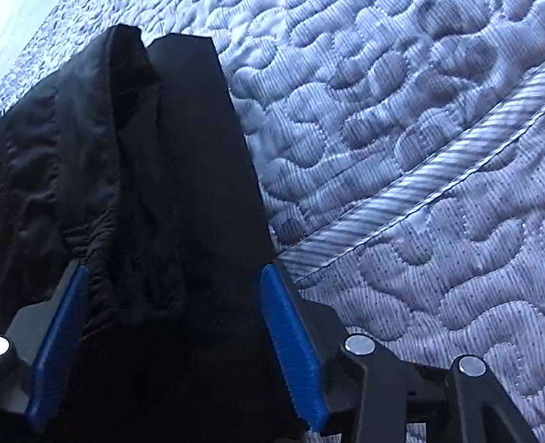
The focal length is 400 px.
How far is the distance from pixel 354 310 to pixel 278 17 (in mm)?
160

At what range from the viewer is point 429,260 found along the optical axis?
0.501 feet

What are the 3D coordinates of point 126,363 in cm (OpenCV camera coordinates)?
(-5.3, 5.6, 14.1)

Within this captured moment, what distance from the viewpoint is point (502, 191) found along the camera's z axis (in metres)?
0.138

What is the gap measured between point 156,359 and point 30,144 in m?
0.120

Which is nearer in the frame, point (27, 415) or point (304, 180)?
point (27, 415)

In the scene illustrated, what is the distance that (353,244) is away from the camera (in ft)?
0.564

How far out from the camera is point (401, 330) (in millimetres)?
151

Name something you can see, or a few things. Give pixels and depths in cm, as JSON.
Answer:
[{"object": "pants", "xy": [148, 243], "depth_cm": 14.7}]

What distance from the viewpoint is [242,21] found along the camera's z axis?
226mm

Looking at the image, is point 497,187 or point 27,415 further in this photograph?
point 497,187

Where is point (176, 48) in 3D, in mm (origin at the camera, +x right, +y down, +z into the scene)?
(-50, -94, 199)

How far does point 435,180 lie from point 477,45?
0.059 meters

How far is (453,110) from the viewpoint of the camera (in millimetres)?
153

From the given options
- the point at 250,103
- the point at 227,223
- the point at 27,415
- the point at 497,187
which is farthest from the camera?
the point at 250,103

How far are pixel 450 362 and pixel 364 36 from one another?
0.147m

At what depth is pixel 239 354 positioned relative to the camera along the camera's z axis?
0.149 meters

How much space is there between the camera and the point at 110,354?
0.445 feet
